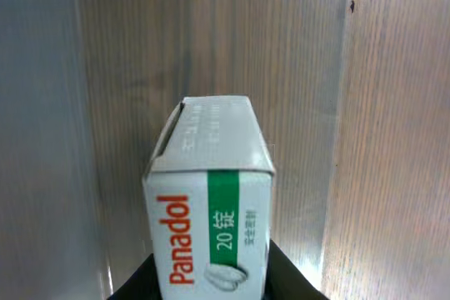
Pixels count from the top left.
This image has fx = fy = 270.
The gap from the gripper tips to the white Panadol box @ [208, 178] is around 51 mm.
